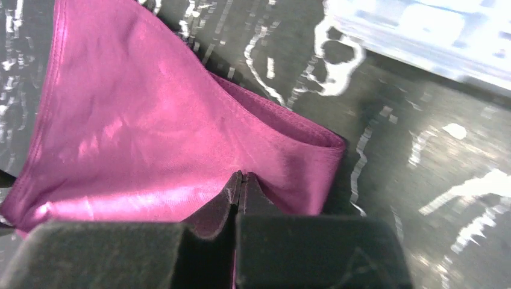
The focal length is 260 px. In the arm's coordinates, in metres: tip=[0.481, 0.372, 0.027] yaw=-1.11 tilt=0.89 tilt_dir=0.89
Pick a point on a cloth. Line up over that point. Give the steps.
Cloth: at (149, 129)
Going straight down, the gripper lands at: (246, 176)
Offset right in the image: about -0.075 m
Offset up in the image: about 0.027 m
Image right, in the arm's axes = (cos(yaw), sin(yaw)) = (cos(-1.11), sin(-1.11)) = (0.445, -0.896)
Image up, in the arm's axes = (-sin(yaw), cos(yaw)) = (0.896, 0.445)
Move = offset right * image right + offset up * image up = -0.075 * (0.445, -0.896) + 0.027 * (0.896, 0.445) = (-0.009, 0.079) m
Target = tip + move = (0.481, 0.372) + (-0.009, 0.079) = (0.472, 0.451) m
Length of the move = sqrt((-0.009)^2 + 0.079^2) = 0.080 m
Lined up to begin with (within 0.02 m)? 0.080 >= 0.02, so no
